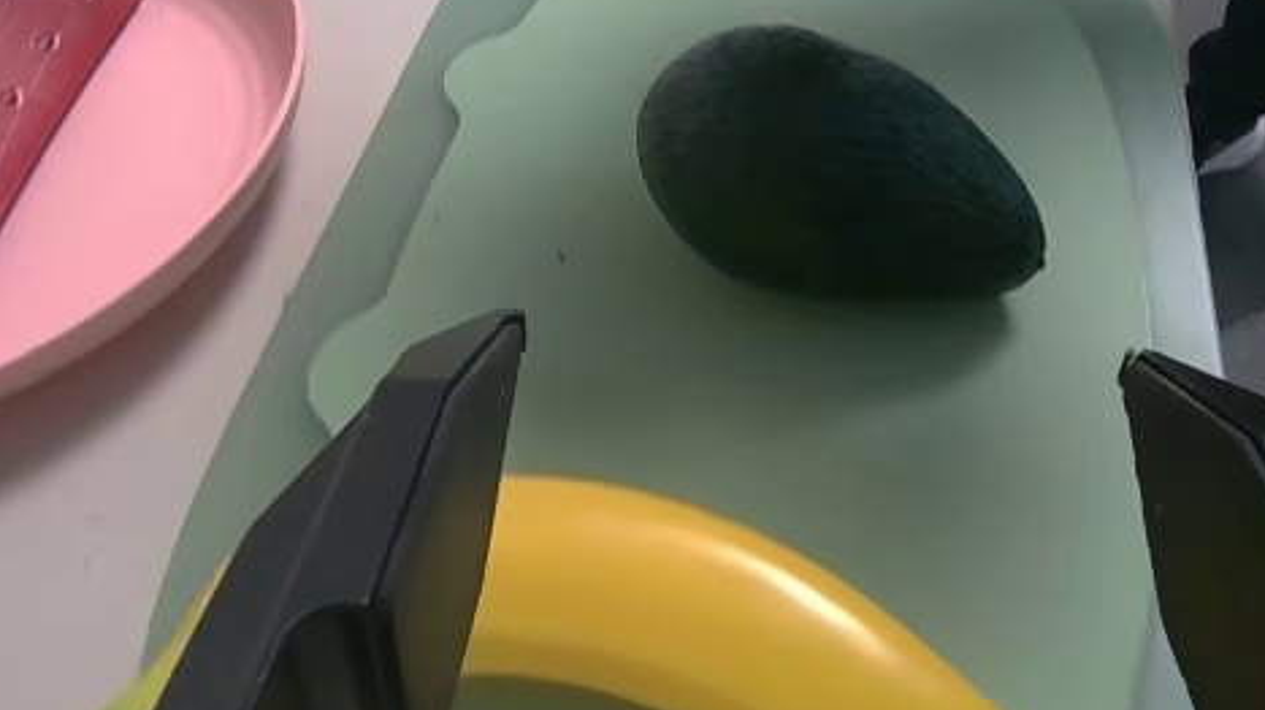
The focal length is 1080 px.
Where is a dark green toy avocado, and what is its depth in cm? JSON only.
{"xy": [803, 161], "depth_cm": 23.4}
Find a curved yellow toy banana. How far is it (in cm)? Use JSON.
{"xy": [646, 600], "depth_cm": 18.0}
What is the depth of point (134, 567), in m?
0.221
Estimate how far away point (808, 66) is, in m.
0.241
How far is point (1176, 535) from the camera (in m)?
0.110
